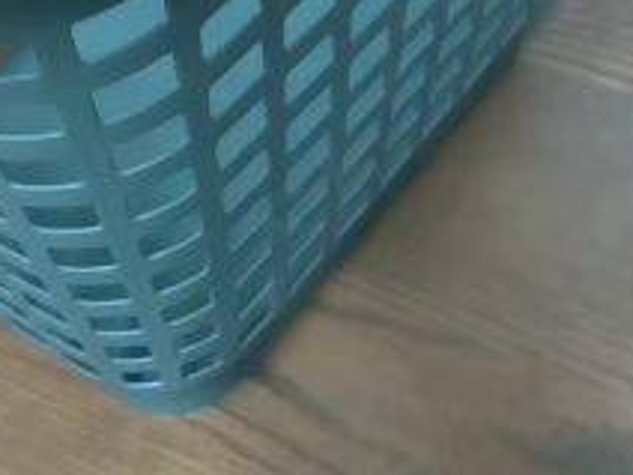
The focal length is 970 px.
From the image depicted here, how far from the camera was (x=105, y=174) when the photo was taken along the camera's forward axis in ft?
0.882

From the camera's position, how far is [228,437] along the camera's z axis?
16.79 inches

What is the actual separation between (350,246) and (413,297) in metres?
0.041

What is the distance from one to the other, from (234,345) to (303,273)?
4.7 cm

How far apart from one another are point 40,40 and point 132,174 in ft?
0.195

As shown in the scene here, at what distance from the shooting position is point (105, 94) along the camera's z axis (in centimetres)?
25.3

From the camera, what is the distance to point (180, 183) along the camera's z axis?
0.385 m

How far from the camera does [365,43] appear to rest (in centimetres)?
34.6

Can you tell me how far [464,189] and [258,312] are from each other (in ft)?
0.501

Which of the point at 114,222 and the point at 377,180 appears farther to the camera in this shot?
the point at 377,180

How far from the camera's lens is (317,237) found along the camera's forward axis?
0.414 m

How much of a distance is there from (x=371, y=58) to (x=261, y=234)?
0.074 metres

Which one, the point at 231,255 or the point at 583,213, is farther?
the point at 583,213

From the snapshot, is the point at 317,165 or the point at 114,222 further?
the point at 317,165

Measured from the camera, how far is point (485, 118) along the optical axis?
0.539m

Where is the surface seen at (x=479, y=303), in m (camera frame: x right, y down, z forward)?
(0.073, 0.031, 0.464)

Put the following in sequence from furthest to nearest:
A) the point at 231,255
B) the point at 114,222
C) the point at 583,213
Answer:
the point at 583,213 → the point at 231,255 → the point at 114,222

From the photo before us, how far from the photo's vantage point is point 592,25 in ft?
1.900

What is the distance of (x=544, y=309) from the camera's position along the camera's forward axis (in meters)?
0.460

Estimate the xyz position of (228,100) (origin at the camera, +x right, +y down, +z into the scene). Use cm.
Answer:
(-2.8, -4.2, 30.3)

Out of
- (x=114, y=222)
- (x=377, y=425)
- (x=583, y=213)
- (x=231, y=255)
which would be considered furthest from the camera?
(x=583, y=213)

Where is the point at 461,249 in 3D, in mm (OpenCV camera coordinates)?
(67, 7, 485)

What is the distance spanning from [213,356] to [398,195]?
6.25 inches
